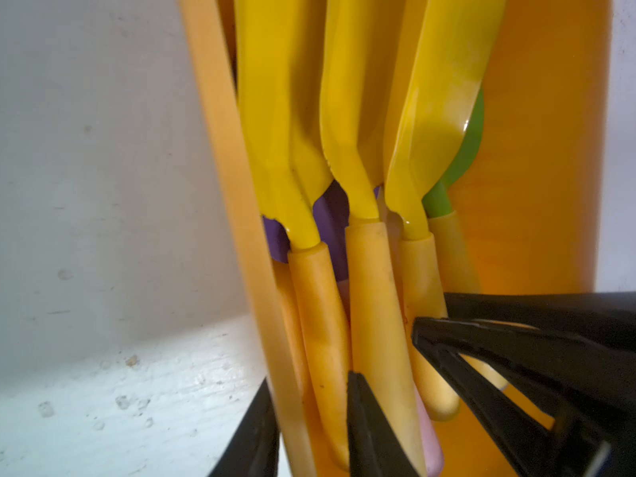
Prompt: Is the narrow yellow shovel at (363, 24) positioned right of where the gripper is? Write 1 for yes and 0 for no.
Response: 1

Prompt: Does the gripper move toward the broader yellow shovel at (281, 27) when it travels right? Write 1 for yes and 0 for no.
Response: 0

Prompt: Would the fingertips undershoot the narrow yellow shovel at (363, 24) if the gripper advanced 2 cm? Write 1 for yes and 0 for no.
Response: 1

